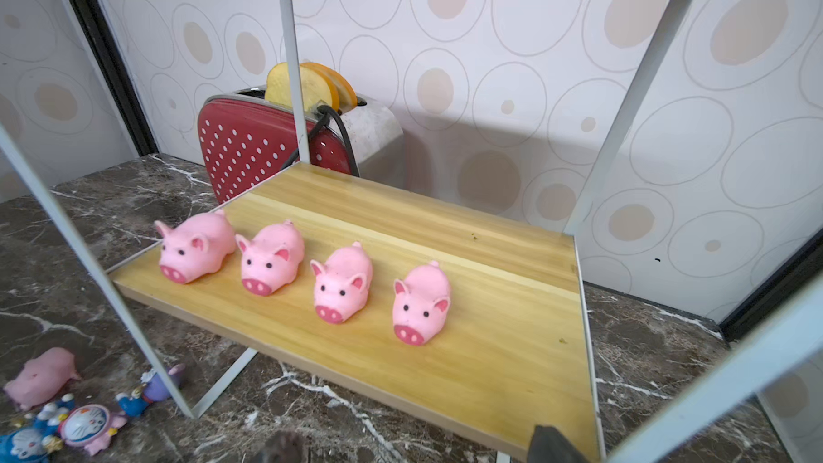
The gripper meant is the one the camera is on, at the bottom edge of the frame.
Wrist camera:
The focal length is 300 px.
[request] Along the tool's pointing axis, how far past the tip is the red polka-dot toaster? Use mm. Digits only.
[reply] 328
[request] tool tip to the pink pig near 343,276, distance please
Use mm. Digits only.
[reply] 97
[request] The red polka-dot toaster sideways from the fingers: how far? Use mm. Digits only. Count left as positive.
[reply] +206
[request] In the tool frame, what's the up/down move from the current aim to the red polka-dot toaster? Use mm. Digits only. Use signs: + is down.
[reply] -62
